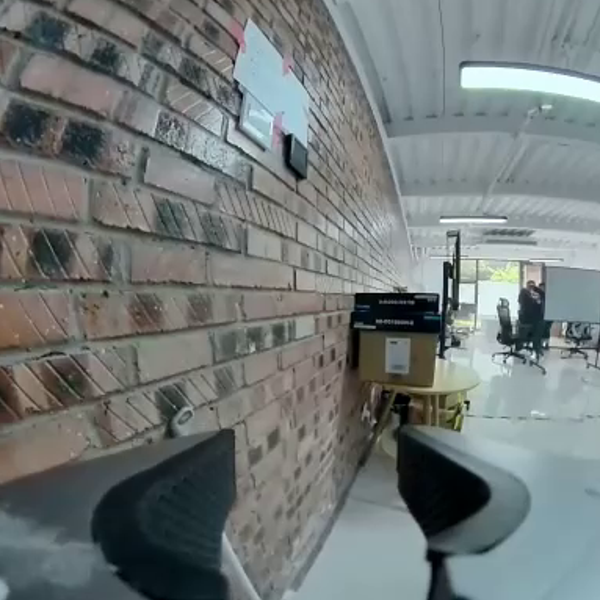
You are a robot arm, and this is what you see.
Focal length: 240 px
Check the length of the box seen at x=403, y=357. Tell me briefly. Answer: A ruler laid along the box seen at x=403, y=357 would read about 0.307 m.
